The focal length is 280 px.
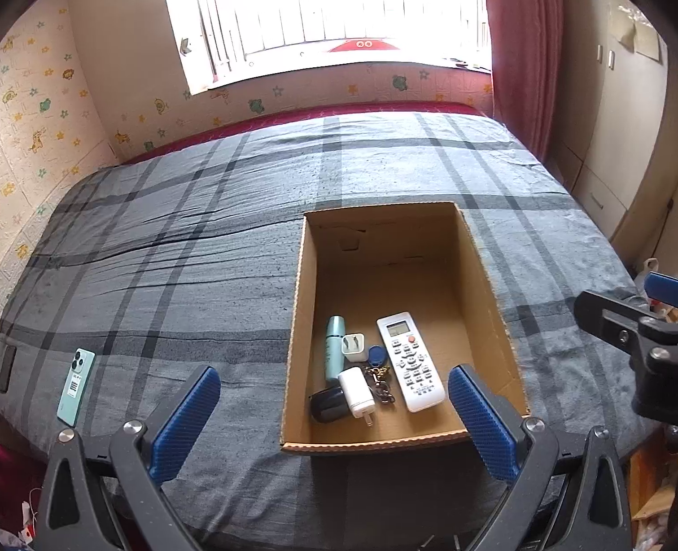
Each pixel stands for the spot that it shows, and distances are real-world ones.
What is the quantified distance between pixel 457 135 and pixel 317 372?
2.711ft

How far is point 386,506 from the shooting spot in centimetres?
22.1

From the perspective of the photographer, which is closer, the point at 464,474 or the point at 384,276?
the point at 464,474

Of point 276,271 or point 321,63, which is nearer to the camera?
point 276,271

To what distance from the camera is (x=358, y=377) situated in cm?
29.5

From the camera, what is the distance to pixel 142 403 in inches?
12.28

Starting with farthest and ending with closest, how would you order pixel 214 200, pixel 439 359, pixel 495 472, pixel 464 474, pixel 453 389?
pixel 214 200
pixel 439 359
pixel 464 474
pixel 453 389
pixel 495 472

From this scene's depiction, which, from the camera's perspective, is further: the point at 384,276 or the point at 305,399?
the point at 384,276

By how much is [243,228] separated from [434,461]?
544mm

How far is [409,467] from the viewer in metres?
0.249

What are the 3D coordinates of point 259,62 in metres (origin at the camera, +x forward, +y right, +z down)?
(1.379, -0.513, -1.432)

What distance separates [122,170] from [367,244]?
1.190 metres

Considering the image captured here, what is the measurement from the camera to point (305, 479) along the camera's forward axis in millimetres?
249

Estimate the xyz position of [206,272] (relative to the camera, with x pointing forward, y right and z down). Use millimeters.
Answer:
(489, -255, -7)

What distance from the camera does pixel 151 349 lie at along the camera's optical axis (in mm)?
379

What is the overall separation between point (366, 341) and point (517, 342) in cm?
22.5

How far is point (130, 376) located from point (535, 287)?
703 mm

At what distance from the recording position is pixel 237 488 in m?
0.236

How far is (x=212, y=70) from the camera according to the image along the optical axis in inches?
44.41

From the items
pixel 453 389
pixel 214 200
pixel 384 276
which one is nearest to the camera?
pixel 453 389

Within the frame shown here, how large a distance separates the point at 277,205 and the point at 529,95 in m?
1.273

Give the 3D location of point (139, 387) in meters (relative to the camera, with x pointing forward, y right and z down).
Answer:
(0.332, -0.320, 0.176)

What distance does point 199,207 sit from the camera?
25.43 inches
